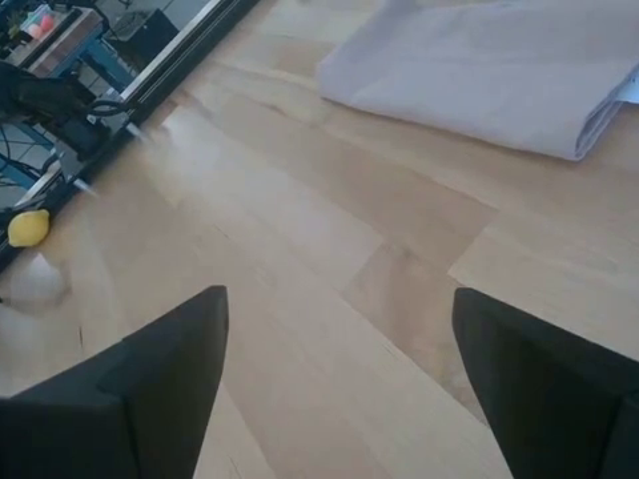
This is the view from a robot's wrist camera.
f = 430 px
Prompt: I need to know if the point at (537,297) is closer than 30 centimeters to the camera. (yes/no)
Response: Yes.

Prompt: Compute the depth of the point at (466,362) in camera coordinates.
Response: The point at (466,362) sits about 10.2 centimeters away.

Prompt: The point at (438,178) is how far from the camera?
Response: The depth is 28.0 centimeters.

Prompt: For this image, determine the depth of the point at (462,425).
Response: It's about 19.4 centimeters away.

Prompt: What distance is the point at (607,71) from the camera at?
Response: I'd say 24.0 centimeters.

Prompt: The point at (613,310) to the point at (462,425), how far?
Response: They're about 8.2 centimeters apart.

